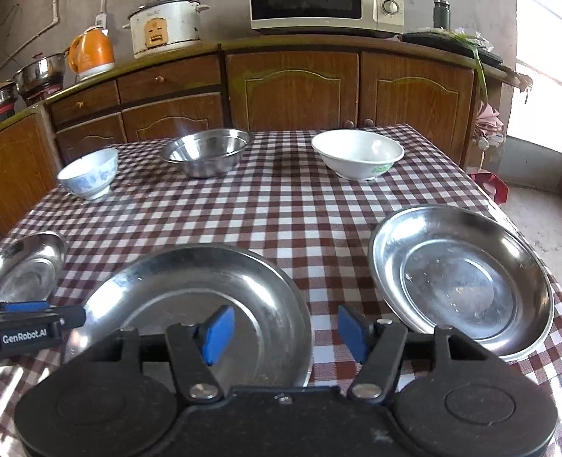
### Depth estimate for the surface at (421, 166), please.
That's 44.6 centimeters.

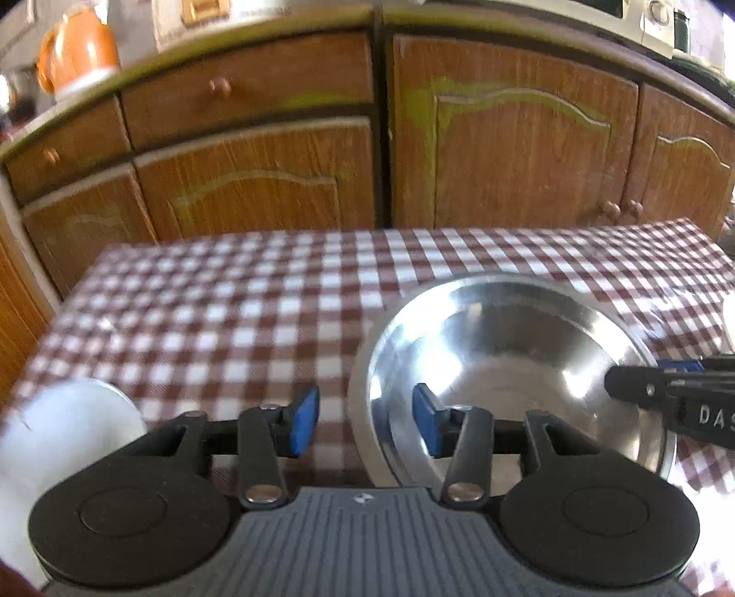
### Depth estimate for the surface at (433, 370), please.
That's 18.3 centimeters.

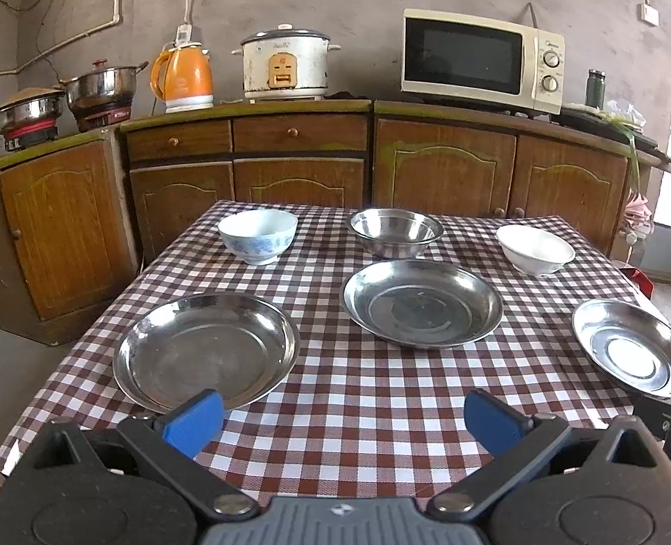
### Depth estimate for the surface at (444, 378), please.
That's 37.4 centimeters.

